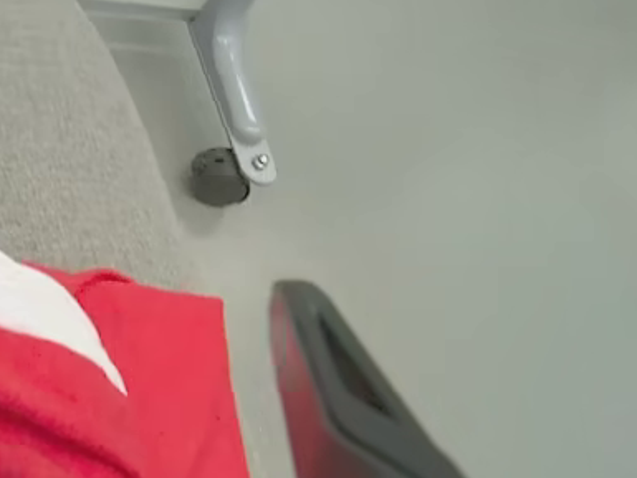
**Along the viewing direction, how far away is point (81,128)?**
Approximately 319 mm

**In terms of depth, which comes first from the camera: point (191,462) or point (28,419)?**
Point (28,419)

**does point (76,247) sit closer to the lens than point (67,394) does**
Nope

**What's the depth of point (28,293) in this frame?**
Approximately 235 mm

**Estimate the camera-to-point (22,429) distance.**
Approximately 211 mm

